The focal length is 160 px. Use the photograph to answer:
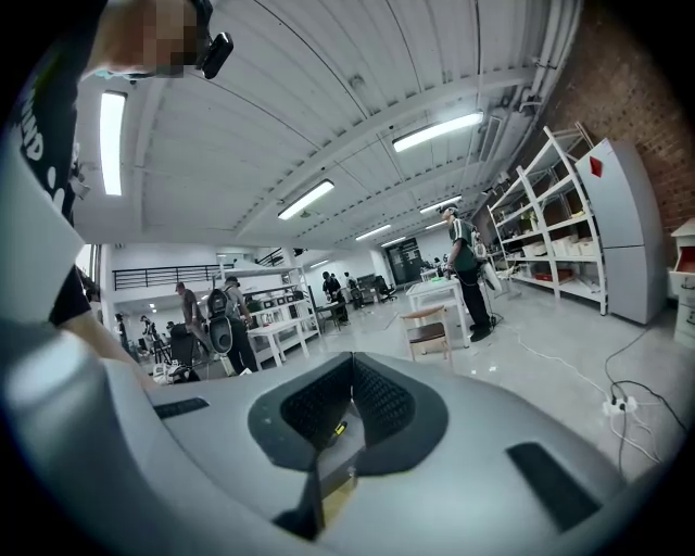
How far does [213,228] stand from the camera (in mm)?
2969

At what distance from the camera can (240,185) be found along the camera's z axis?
2.14m

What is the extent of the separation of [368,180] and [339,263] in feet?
8.85

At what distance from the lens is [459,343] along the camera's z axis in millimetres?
1751

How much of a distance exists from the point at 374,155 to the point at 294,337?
4.12 m

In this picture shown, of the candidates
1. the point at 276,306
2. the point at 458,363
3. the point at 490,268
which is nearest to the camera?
the point at 458,363

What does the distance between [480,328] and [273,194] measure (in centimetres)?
371.4

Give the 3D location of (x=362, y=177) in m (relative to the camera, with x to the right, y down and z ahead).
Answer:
(0.249, -1.896, 2.899)

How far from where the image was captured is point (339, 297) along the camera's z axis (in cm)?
456.0

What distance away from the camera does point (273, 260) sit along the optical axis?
18.006 ft

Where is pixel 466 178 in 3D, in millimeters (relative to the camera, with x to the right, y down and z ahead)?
(3099, -2564, 3431)

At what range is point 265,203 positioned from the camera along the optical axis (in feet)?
8.61

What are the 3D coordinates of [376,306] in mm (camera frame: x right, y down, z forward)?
(880, 1025, 5253)

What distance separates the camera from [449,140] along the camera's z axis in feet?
6.88

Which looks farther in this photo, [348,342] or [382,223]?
[382,223]

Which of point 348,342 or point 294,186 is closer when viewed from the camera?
point 294,186

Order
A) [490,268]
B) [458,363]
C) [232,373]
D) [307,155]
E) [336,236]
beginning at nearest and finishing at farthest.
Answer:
[458,363]
[490,268]
[307,155]
[232,373]
[336,236]

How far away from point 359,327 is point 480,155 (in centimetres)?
464.9

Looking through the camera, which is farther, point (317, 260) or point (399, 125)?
point (317, 260)

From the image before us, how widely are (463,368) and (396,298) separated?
4198mm

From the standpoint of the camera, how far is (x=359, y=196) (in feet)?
11.82

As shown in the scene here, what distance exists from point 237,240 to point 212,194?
161.7cm

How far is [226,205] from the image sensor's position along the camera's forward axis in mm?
2467
